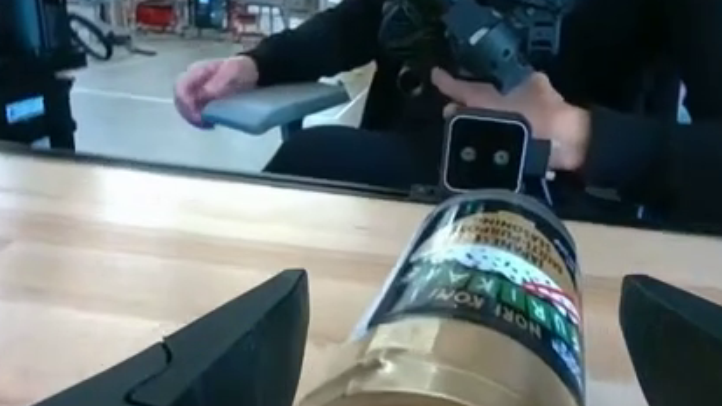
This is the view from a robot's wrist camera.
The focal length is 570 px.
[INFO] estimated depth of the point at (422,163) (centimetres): 36.2
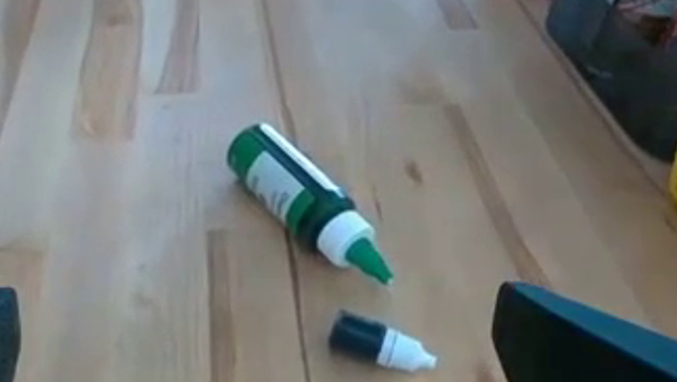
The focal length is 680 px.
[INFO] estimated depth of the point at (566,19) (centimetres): 54.7
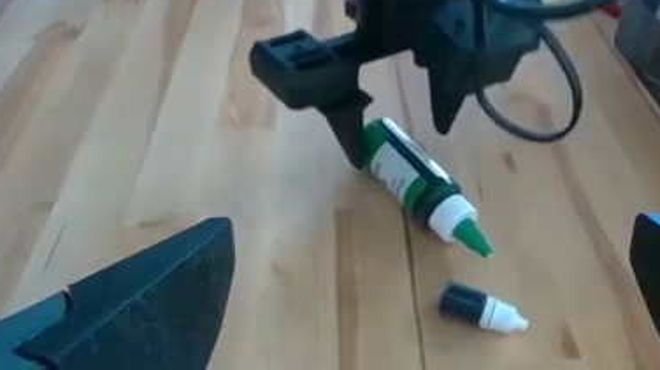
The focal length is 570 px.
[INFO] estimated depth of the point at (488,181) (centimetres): 39.2
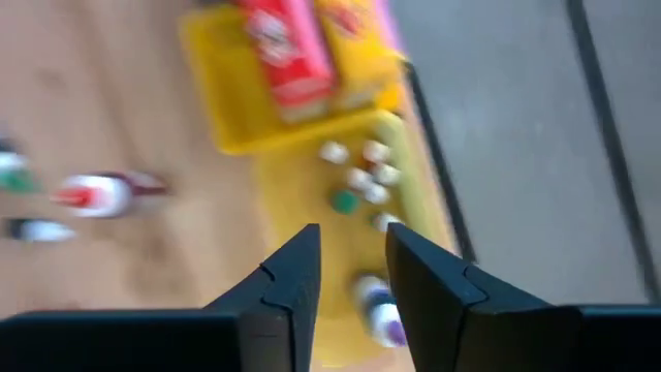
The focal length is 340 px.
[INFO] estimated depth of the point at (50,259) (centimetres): 30.2
